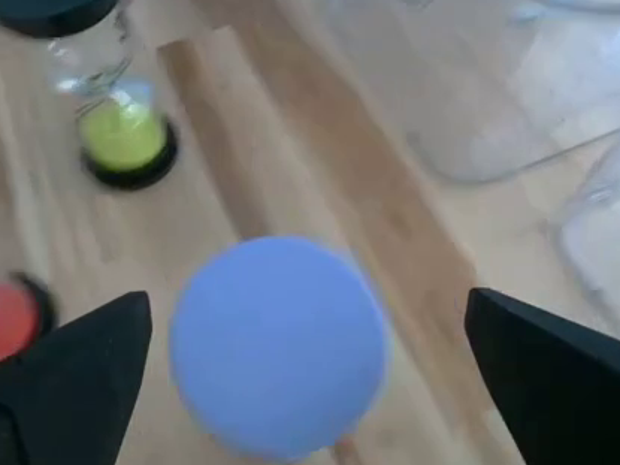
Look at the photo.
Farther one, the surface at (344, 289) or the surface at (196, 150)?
the surface at (196, 150)

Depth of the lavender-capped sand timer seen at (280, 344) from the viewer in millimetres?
97 millimeters

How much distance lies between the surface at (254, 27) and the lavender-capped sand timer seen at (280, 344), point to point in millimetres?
223 millimeters

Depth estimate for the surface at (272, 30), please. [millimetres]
269 millimeters

